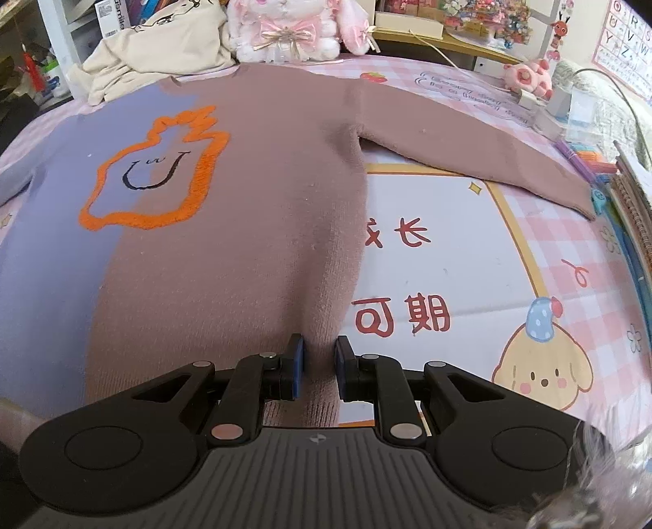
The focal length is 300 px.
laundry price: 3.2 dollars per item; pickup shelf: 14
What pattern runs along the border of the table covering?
It has a pink and white checked pattern.
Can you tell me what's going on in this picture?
A black gripper hovers at the edge of a desk where a long-sleeved knit top is spread out, with plush toys, books and other small items around it.
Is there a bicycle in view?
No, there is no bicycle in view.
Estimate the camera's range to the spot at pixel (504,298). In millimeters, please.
Approximately 185 millimeters
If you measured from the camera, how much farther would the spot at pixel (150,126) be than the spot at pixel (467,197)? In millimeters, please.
Approximately 55 millimeters
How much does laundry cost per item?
Laundry costs 3.2 dollars per item.
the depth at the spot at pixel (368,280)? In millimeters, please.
Approximately 190 millimeters
